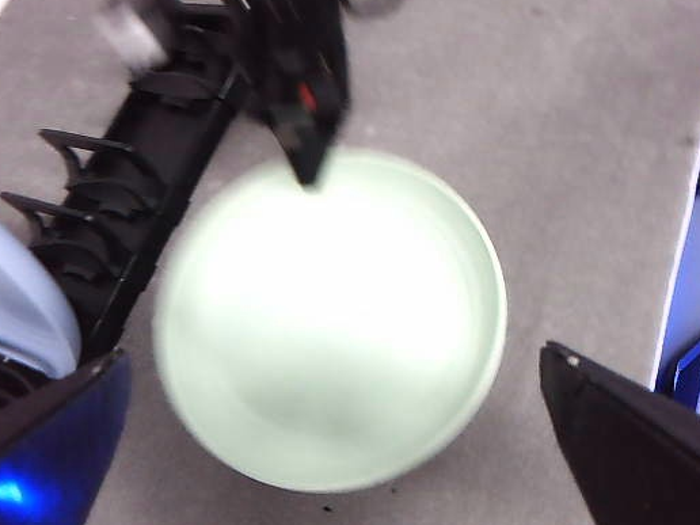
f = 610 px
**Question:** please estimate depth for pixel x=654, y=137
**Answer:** About 40.1 centimetres

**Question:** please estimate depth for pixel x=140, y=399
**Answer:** About 44.9 centimetres

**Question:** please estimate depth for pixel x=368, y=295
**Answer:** About 35.2 centimetres

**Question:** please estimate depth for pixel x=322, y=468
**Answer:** About 30.6 centimetres

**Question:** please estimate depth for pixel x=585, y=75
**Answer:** About 43.6 centimetres

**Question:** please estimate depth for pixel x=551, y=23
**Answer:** About 46.3 centimetres

